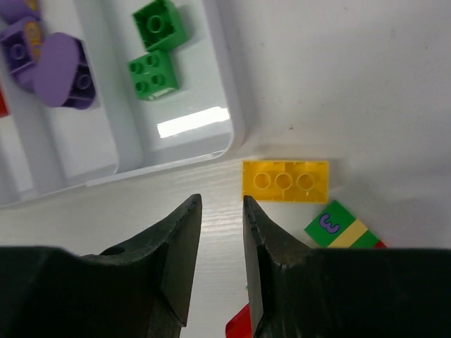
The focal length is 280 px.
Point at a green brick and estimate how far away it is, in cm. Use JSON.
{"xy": [152, 73], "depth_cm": 22.6}
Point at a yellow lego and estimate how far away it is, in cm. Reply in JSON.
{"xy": [277, 181], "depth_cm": 21.2}
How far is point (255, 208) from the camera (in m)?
0.120
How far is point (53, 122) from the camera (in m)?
0.280
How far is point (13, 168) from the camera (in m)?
0.302
